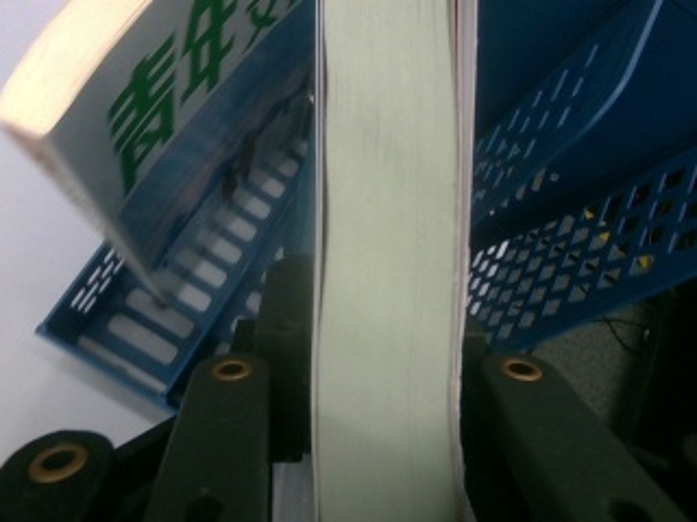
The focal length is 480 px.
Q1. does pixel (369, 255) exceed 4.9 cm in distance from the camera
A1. Yes

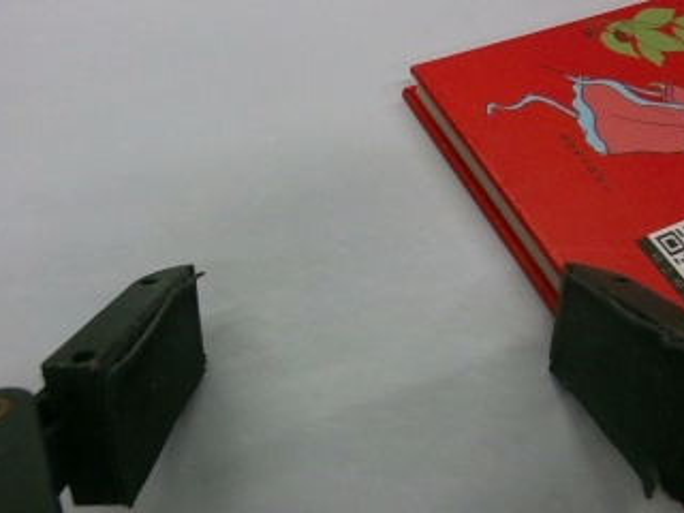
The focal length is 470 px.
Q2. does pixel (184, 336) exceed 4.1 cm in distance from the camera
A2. Yes

